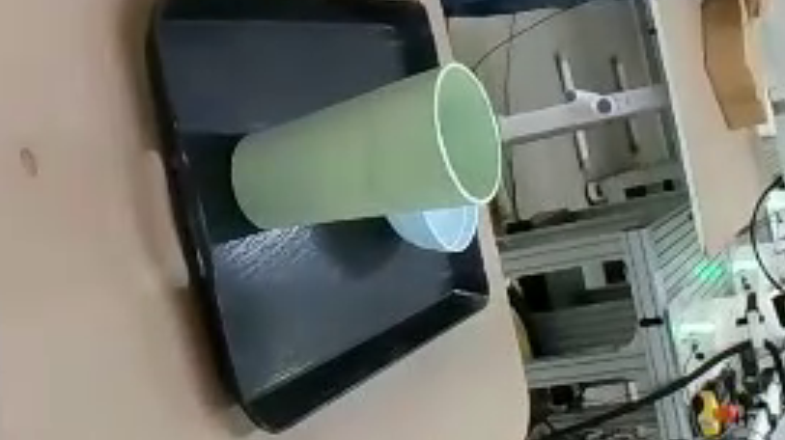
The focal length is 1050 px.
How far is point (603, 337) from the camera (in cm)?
293.9
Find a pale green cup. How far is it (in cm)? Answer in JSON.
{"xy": [412, 143], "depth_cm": 59.6}
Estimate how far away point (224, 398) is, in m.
0.639
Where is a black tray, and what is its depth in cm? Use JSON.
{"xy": [317, 308], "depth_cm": 74.2}
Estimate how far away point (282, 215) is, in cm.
66.6
